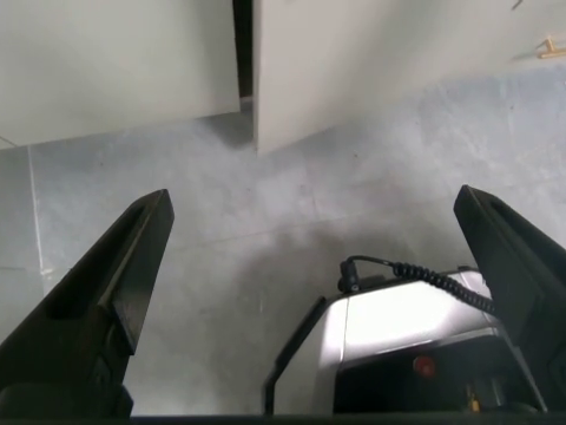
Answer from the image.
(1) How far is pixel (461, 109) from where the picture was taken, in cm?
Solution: 87.8 cm.
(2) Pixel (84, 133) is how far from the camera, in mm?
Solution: 661 mm.
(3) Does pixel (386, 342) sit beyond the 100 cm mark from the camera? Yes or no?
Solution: No.
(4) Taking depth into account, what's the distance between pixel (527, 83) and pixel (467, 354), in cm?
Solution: 71.4 cm.
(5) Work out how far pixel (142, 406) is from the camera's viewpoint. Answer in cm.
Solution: 71.1 cm.
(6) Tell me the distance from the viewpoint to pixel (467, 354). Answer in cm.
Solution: 54.8 cm.
